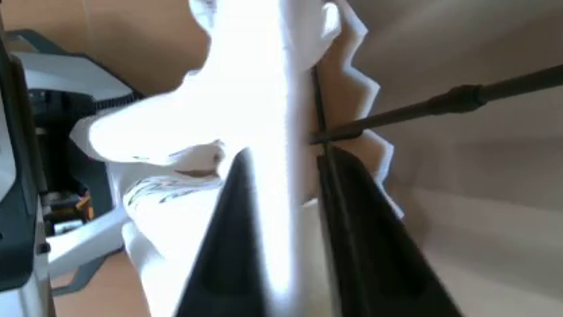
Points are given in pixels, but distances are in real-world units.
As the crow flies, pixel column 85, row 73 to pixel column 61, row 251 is 39 centimeters.
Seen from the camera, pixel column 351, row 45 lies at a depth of 132 centimeters.
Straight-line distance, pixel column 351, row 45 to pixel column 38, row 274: 114 centimeters.
